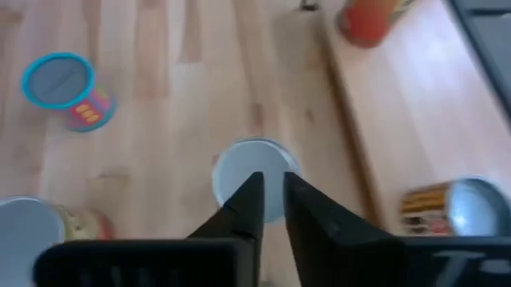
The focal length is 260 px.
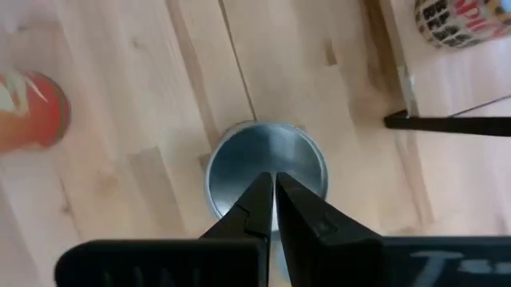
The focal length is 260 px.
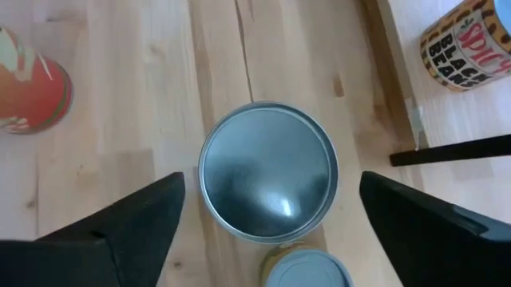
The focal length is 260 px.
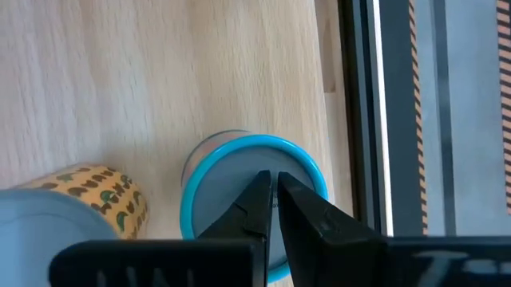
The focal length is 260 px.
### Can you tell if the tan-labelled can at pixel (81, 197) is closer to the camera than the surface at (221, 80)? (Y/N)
Y

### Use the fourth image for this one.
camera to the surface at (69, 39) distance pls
13.5 cm

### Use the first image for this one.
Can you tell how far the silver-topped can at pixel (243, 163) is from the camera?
20.9 cm

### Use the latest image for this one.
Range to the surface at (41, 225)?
9.2 cm

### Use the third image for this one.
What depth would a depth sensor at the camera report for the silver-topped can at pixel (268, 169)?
13.3 cm

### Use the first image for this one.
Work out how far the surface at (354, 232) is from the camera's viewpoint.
6.0 cm

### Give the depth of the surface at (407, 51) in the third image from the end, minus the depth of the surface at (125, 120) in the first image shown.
-10.2 cm

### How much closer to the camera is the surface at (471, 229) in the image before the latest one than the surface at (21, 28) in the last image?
6.8 cm

